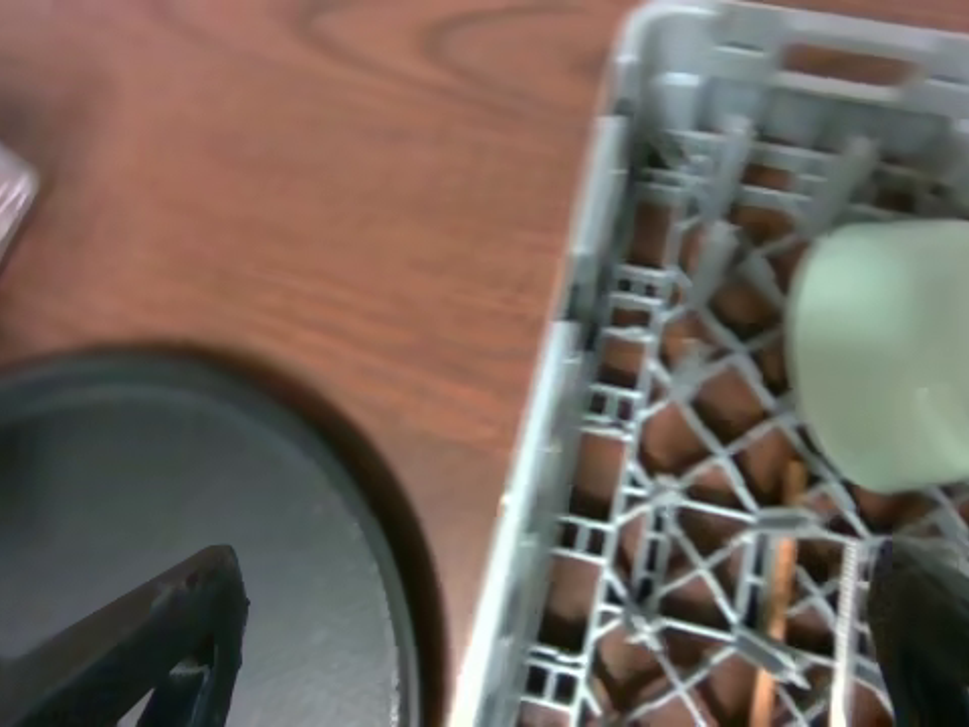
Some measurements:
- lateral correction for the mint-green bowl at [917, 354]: right
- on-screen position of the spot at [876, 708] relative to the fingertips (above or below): below
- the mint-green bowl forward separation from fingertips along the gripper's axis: 13.8 cm
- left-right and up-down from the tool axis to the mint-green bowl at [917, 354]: 12.4 cm right, 2.2 cm down
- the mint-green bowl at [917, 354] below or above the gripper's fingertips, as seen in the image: above
